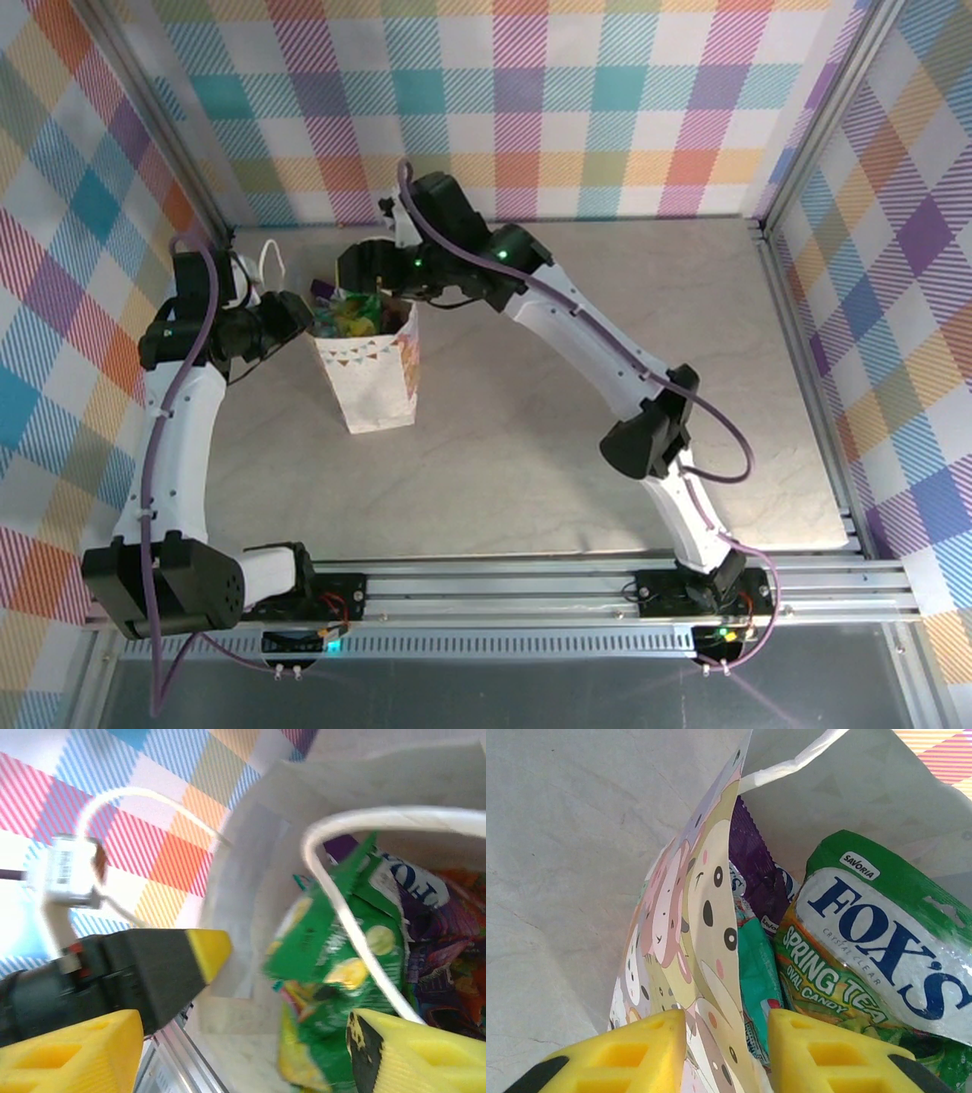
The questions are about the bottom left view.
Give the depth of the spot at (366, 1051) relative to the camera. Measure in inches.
3.1in
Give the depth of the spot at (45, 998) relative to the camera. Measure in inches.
6.2in
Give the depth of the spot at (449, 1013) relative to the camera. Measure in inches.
8.5in
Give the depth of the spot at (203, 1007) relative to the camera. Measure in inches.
7.5in
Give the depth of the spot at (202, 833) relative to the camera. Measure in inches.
21.5in
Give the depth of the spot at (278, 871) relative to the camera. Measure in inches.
10.0in
